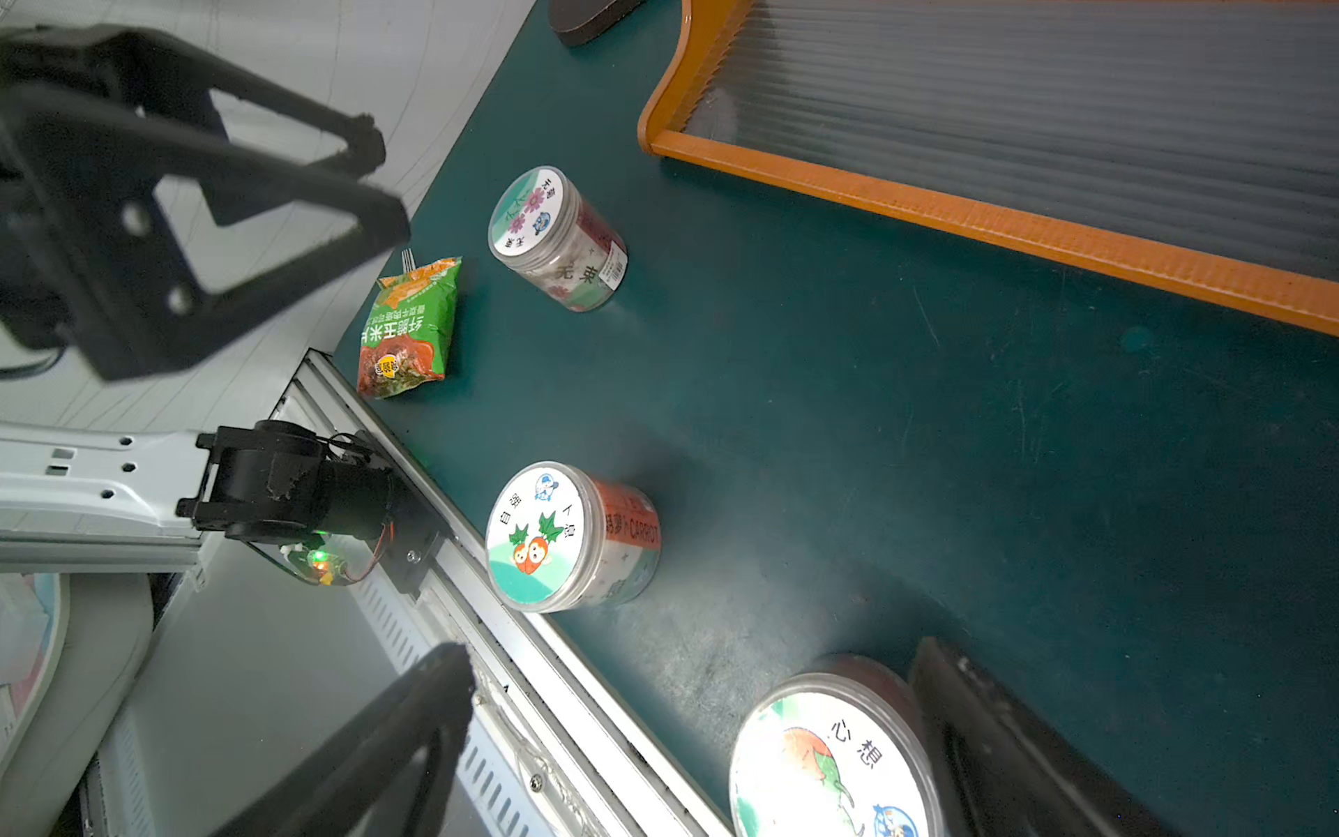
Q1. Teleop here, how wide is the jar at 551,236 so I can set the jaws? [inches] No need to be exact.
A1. Somewhere near 3 inches.

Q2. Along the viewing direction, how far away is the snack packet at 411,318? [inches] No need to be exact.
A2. It's 20 inches away.

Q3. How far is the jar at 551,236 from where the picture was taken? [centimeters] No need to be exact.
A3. That's 36 centimeters.

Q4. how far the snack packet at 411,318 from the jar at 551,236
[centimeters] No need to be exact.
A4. It's about 23 centimeters.

